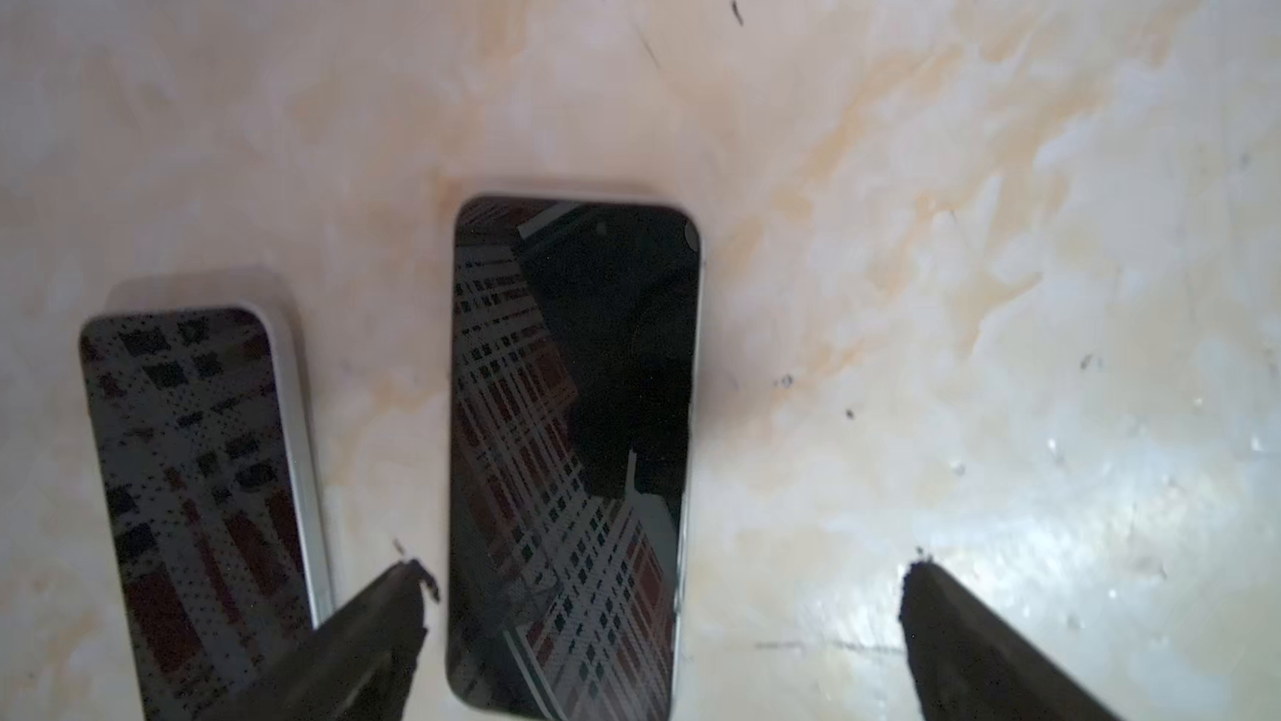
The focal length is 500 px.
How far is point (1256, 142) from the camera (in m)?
0.123
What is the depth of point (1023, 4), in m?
0.127
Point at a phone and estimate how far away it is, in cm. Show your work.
Pixel: (574, 278)
Opposite edges: (549, 720), (581, 200)
Size in the image = sqrt((581 - 549)**2 + (720 - 200)**2) = 521 px
Physical size ~ 14.3 cm
Distance from the camera = focal length * physical size / size in the image = 500 * 14.3 / 521 = 13.7 cm
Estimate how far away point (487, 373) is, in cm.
14.2
